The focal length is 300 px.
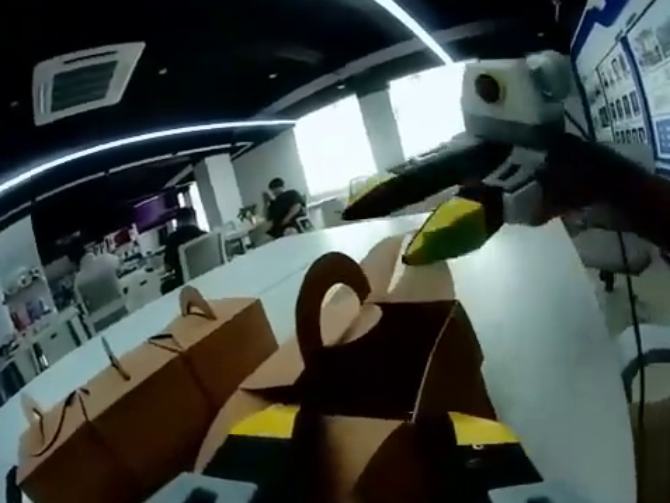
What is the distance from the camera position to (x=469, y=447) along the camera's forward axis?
0.072 meters

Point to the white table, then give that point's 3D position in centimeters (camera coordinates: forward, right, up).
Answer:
(556, 339), at (20.0, 19.5, -7.5)

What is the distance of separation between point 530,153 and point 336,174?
5.208 m

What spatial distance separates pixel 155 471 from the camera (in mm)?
150

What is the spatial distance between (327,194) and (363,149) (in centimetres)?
105.6

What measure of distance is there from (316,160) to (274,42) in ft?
9.214

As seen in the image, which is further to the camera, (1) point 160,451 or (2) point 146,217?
(2) point 146,217

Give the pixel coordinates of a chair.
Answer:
[662, 353]

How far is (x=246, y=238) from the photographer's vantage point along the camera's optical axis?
431.4 centimetres

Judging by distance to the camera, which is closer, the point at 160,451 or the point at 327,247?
the point at 160,451

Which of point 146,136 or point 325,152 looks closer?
point 146,136

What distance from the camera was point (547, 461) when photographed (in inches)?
4.06

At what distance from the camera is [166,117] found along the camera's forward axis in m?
3.211

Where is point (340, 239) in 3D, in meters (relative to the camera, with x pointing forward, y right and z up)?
(0.917, 0.017, 0.037)

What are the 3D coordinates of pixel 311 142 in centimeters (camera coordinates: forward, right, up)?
(526.3, -47.4, 202.5)

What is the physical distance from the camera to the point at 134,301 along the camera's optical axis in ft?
7.623

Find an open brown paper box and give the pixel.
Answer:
(381, 360)

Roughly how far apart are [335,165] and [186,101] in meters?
2.841

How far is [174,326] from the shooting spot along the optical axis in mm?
247

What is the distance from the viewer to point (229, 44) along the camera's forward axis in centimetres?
228.5
